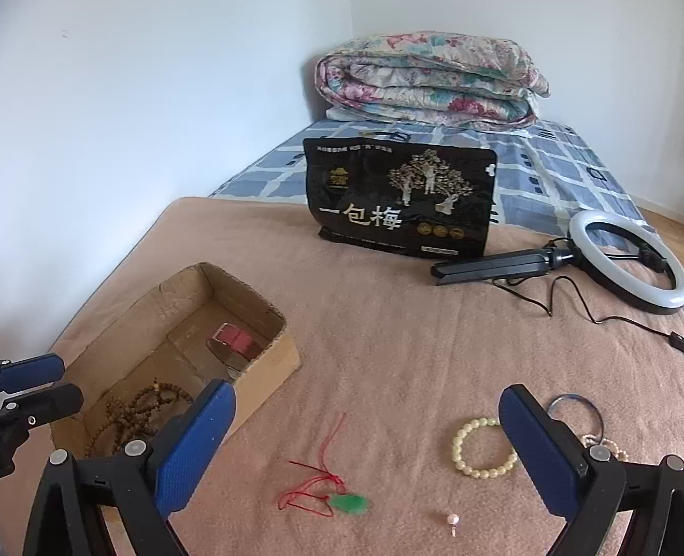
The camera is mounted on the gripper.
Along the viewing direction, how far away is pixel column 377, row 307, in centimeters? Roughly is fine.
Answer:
Approximately 36 cm.
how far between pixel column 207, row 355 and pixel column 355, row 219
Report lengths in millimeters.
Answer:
Approximately 245 mm.
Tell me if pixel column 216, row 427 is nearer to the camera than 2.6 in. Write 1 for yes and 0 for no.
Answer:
0
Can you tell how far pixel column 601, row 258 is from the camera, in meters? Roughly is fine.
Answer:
Approximately 0.33 m.
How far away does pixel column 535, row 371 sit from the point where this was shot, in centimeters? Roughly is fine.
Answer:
Approximately 27 cm.
